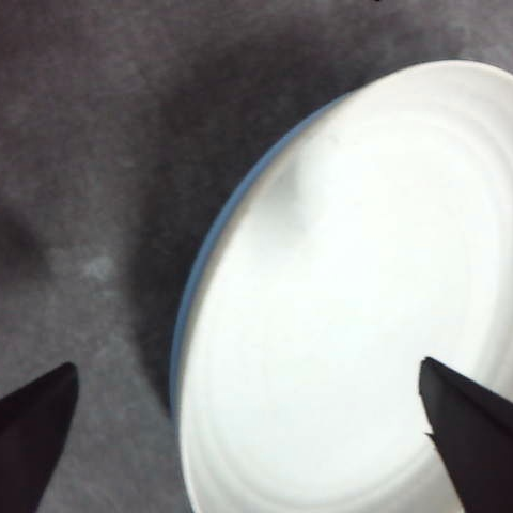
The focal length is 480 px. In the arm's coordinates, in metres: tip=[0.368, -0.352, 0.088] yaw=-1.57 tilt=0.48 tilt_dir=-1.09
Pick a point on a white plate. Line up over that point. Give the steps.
White plate: pixel (407, 229)
Going straight down, the gripper lands at: (201, 331)
Gap right in the image: about 0.096 m
Gap up in the image: about 0.029 m
Image right, in the arm's axes = (cos(yaw), sin(yaw)) = (cos(-1.57), sin(-1.57)) = (0.001, -1.000)
Image up, in the arm's axes = (-sin(yaw), cos(yaw)) = (1.000, 0.001)
Move = gap right * image right + gap up * image up = 0.096 * (0.001, -1.000) + 0.029 * (1.000, 0.001) = (0.029, -0.096) m
New position = tip + move = (0.368, -0.352) + (0.029, -0.096) = (0.397, -0.448) m
Length of the move = sqrt(0.029^2 + (-0.096)^2) = 0.100 m
Lined up before moving (within 0.02 m)? 0.100 >= 0.02, so no
